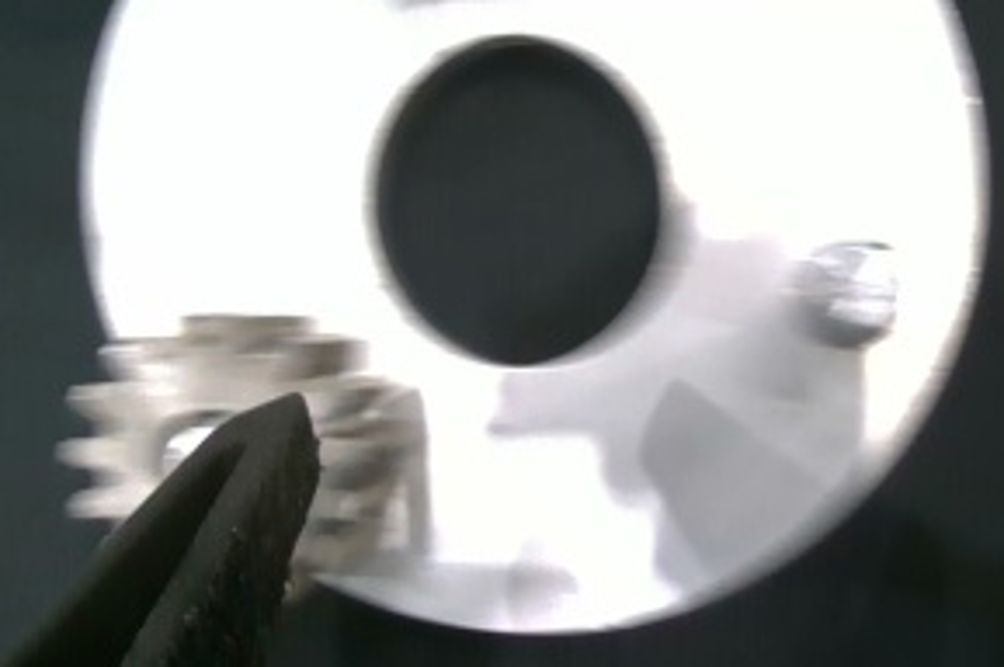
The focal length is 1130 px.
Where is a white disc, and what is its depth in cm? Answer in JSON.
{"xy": [637, 467], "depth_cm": 17.9}
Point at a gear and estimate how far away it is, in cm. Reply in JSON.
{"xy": [241, 359], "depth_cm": 16.1}
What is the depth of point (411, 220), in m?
0.18
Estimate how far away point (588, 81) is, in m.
0.18
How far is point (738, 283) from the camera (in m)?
0.17
